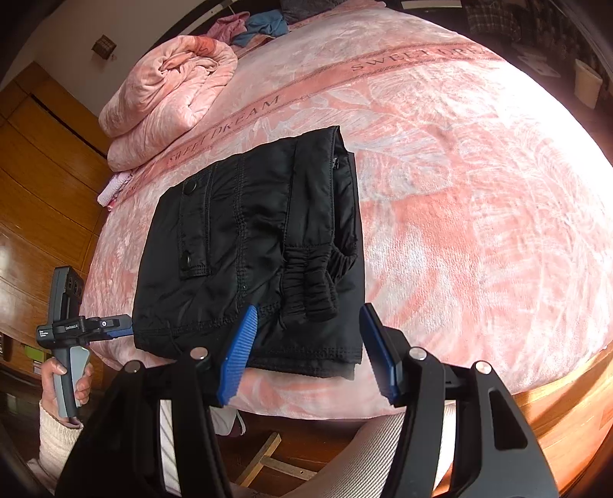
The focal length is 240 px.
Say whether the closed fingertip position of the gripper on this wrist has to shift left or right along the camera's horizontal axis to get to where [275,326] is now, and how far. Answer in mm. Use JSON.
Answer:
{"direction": "left", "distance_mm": 26}

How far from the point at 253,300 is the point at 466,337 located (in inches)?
6.62

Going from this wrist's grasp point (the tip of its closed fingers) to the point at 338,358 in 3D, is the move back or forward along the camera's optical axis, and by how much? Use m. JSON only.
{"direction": "forward", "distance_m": 0.026}

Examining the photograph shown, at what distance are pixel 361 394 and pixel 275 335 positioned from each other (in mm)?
85

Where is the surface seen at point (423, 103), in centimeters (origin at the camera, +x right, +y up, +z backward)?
(16.6, 21.5, -26.1)

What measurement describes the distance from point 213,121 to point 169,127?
0.205 m

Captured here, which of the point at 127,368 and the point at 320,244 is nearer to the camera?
the point at 127,368

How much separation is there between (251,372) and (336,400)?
0.090m

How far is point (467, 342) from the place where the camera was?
0.452 feet

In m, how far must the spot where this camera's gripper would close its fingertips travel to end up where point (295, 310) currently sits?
0.035

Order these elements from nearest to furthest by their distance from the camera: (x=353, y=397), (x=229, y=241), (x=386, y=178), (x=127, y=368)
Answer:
1. (x=127, y=368)
2. (x=353, y=397)
3. (x=229, y=241)
4. (x=386, y=178)

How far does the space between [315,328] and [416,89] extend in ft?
1.223

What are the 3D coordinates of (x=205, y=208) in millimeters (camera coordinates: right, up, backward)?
(-103, 43, -216)

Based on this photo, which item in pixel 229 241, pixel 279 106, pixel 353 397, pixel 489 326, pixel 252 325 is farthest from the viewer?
pixel 279 106

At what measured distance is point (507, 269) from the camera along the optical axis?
14.4cm

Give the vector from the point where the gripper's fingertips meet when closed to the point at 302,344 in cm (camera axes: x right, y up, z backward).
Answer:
(-0.6, -3.1, -3.3)

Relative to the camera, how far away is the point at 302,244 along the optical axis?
0.166 metres

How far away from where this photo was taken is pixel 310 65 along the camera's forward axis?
1.552ft

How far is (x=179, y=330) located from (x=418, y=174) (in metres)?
0.290

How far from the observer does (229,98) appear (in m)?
0.633

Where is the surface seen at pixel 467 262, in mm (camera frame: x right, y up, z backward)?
(134, -9, -165)

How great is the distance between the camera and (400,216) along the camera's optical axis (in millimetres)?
214

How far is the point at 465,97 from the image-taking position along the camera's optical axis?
0.766 ft

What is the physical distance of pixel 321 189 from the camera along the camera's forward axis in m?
0.168

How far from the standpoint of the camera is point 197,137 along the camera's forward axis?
581 millimetres

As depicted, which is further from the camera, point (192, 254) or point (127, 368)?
point (192, 254)

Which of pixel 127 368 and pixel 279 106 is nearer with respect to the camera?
pixel 127 368
